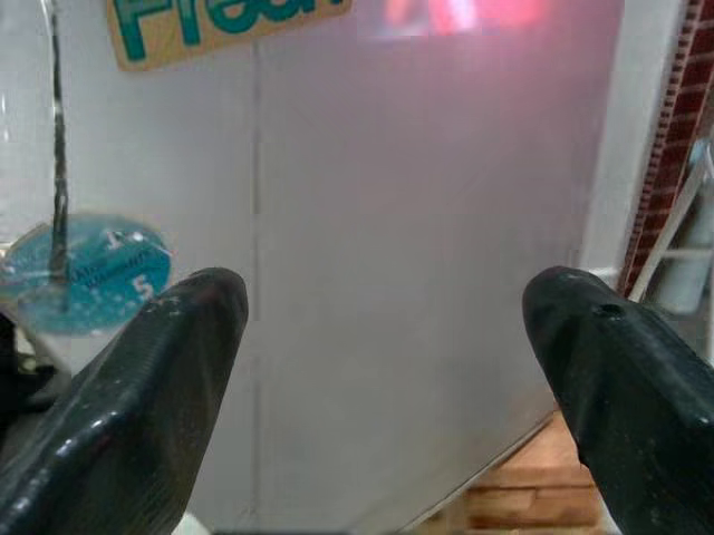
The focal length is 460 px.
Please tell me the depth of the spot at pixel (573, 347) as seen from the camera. roughly 8.1 centimetres
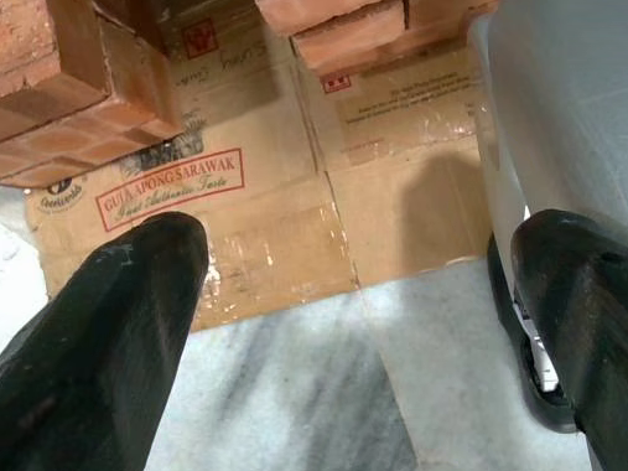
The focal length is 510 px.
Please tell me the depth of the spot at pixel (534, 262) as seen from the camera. roughly 8.6 centimetres
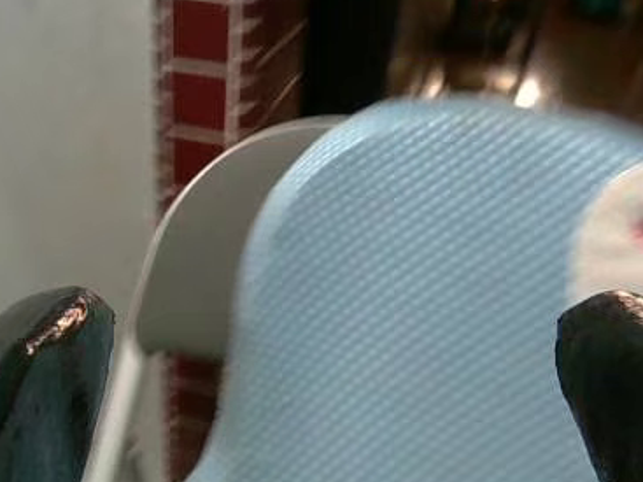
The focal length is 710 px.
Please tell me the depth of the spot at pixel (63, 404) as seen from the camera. roughly 8.0 centimetres
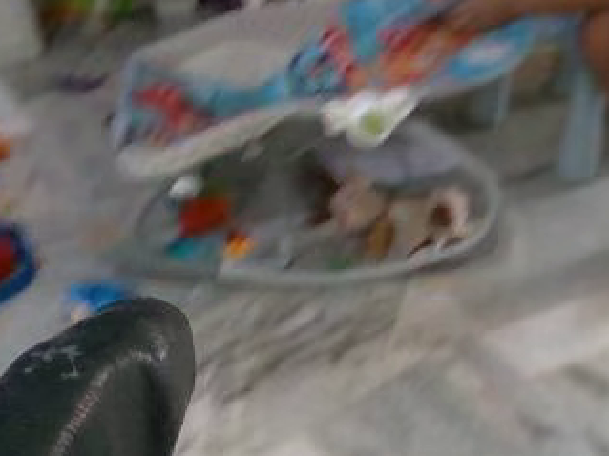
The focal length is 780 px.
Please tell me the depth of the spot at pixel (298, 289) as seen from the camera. roughly 124.7 centimetres
